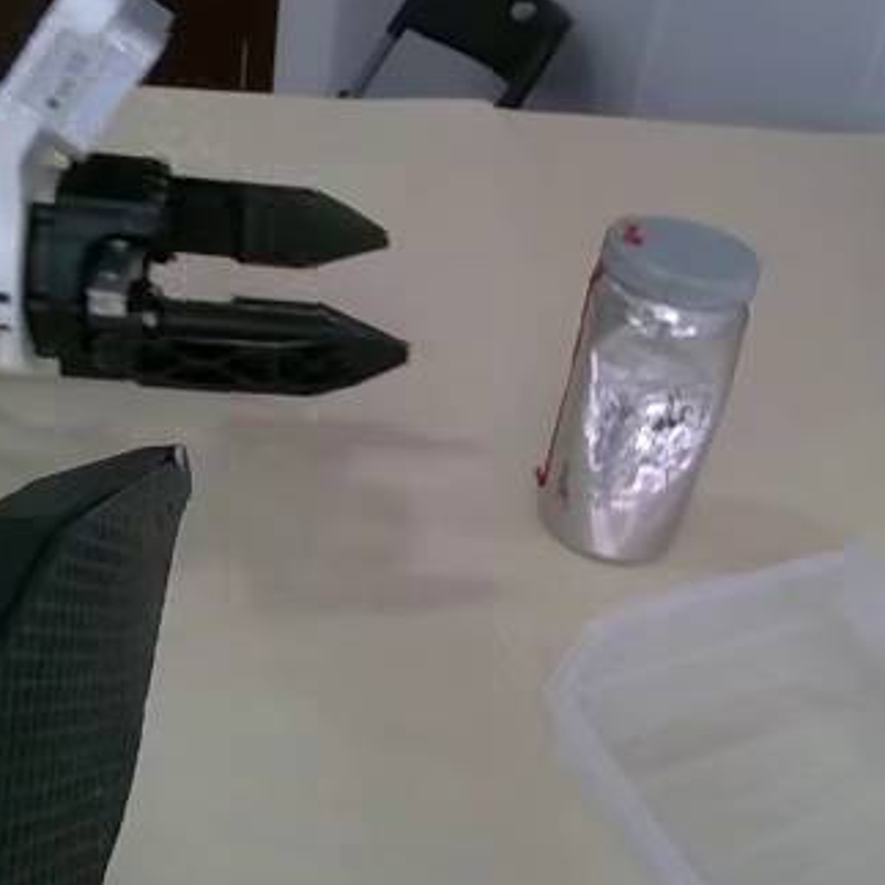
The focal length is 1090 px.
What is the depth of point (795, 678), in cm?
32.7
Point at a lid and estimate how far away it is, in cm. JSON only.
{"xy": [678, 261], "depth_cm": 32.8}
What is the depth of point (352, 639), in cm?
30.9
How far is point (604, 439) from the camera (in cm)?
34.7
